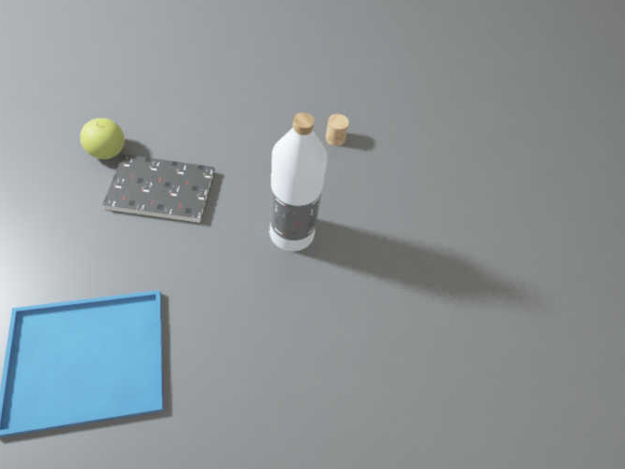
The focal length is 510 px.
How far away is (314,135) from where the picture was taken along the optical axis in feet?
2.488

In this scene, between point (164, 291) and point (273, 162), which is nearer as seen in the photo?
point (273, 162)

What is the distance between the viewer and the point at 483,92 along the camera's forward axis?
1257mm

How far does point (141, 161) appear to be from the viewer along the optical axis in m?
1.029

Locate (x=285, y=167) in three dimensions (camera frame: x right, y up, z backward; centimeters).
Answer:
(-4.1, 10.3, -77.3)

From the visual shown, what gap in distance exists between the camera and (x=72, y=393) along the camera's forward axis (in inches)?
31.64

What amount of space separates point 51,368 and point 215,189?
1.421 ft

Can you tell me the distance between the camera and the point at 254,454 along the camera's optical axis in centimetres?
78.5

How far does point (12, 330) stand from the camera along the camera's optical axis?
83.5cm

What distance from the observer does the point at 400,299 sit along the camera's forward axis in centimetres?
94.1

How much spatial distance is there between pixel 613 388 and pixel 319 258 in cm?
56.3

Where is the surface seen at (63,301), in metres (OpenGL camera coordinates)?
(-0.424, -0.114, -0.868)

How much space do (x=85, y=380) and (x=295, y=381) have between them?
33.6 centimetres

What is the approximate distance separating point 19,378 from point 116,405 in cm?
16.3

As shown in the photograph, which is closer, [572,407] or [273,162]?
[273,162]

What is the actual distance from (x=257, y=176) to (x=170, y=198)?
18.3 centimetres

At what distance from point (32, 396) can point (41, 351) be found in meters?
0.071

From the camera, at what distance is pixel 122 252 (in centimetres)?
94.1

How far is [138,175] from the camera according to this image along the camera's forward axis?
3.314 ft

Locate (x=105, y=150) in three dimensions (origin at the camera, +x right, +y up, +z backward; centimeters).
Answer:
(-41.1, 16.7, -100.2)
